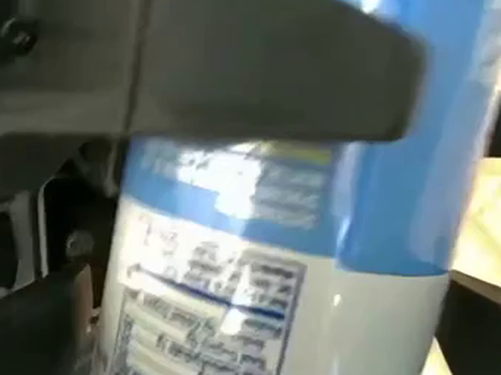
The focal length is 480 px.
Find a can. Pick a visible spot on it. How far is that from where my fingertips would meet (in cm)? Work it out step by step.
Where the fingertips would meet: at (264, 277), depth ≈ 10.9 cm
Can: at (283, 240), depth ≈ 6.8 cm
Ahead = object depth − fingertip depth = 6.8 − 10.9 = -4.1 cm
Right of the fingertips ≈ -0.1 cm
Down from the fingertips ≈ -1.2 cm
Total distance = √(ahead² + right² + down²) = √((-4.1)² + (-0.1)² + (-1.2)²) = 4.3 cm
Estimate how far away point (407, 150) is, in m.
0.069
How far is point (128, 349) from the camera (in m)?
0.080
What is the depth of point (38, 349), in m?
0.080
